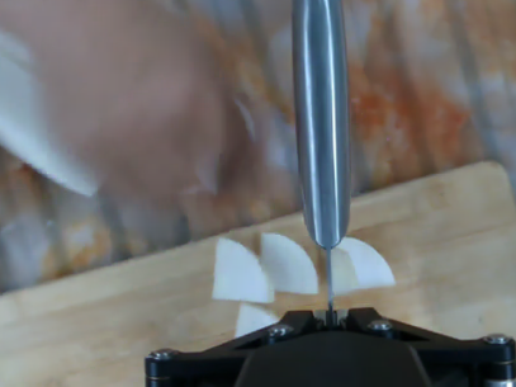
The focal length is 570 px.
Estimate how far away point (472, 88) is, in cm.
35.3
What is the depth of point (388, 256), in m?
0.343
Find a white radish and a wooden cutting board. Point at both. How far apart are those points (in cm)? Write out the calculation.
White radish: pixel (287, 262), depth ≈ 34.0 cm
Wooden cutting board: pixel (72, 330), depth ≈ 35.4 cm
Gap across the image ≈ 14.0 cm
Depth gap = 35.4 - 34.0 = 1.4 cm
Straight-line distance = sqrt(gap across the image^2 + depth gap^2) = sqrt(14.0^2 + 1.4^2) = 14.1 cm
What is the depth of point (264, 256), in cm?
34.4
